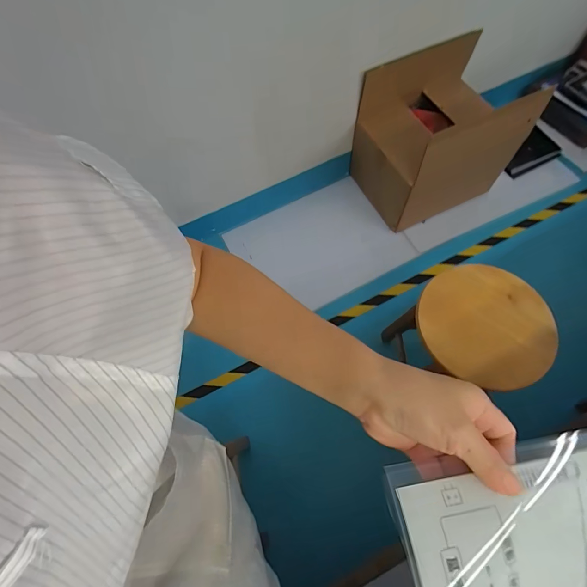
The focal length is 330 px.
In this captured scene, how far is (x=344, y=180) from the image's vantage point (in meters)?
1.51

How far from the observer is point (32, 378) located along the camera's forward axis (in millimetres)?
132

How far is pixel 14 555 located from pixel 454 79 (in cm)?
160.1

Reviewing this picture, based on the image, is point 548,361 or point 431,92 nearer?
point 548,361

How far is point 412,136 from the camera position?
3.931 feet

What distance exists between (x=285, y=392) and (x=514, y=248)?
1.12 m

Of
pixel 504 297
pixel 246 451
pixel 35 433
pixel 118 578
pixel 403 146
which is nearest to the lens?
pixel 35 433

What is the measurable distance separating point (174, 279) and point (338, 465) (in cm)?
100.1

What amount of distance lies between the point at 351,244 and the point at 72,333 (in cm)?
139.8

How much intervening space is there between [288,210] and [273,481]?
1.06 meters

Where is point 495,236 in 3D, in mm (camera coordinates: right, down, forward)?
(841, -238, 1396)

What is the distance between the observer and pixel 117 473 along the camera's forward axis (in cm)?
16.9

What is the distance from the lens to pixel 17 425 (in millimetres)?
133

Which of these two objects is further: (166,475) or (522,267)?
(522,267)

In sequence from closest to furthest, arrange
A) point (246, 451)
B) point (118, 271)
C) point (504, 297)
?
point (118, 271), point (504, 297), point (246, 451)

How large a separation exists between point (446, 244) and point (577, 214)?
2.210 ft

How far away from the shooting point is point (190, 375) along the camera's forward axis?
1173mm

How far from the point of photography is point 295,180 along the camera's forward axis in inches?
57.23

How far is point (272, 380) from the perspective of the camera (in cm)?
117.2

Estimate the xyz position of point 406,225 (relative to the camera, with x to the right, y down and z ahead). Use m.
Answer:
(0.464, -0.281, 1.379)

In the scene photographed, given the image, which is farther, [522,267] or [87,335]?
[522,267]

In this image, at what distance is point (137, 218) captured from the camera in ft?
0.56

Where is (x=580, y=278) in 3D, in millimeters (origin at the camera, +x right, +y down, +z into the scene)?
(1252, -66, 1461)
